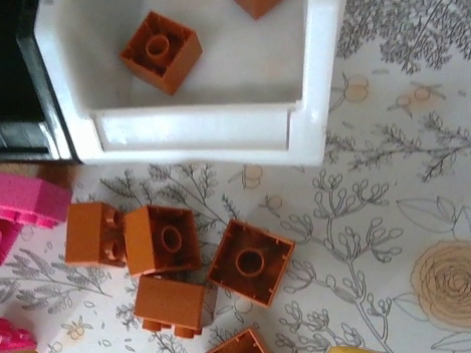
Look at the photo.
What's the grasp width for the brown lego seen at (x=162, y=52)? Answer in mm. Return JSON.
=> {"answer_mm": 37}
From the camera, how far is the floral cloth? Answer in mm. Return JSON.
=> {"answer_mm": 185}
